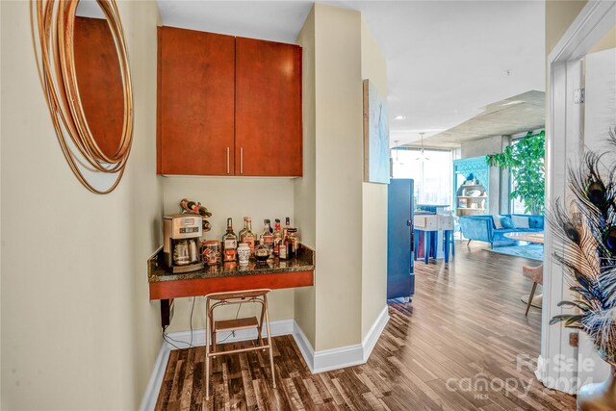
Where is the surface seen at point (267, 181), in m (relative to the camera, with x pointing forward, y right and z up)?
(2.68, -0.38, 0.22)

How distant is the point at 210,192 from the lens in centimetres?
254

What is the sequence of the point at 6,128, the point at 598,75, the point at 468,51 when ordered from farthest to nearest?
1. the point at 468,51
2. the point at 598,75
3. the point at 6,128

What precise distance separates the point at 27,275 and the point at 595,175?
2018 mm

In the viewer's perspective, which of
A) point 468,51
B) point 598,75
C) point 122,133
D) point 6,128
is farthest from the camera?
point 468,51

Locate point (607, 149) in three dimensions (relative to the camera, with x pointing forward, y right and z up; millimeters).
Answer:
(1692, 1762, 328)

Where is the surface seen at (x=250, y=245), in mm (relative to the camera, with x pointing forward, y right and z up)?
(2406, -479, -338)

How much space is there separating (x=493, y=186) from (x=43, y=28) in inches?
360

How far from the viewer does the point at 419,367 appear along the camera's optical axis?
2225 mm

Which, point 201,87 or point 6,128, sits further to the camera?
point 201,87

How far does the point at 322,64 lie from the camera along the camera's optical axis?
2148mm

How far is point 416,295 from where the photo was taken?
3789mm

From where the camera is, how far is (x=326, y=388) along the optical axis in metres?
1.98

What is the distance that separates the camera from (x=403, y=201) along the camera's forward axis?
3.36 meters

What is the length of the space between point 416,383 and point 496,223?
19.8ft

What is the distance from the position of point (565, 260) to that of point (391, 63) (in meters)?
2.55

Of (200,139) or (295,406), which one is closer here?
(295,406)

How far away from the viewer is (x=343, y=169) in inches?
87.1

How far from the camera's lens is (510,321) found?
302 cm

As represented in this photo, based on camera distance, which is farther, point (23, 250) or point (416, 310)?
point (416, 310)

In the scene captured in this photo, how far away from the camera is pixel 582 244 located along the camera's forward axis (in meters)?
1.30

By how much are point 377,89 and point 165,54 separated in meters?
1.81

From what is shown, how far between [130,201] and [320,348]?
1651 millimetres
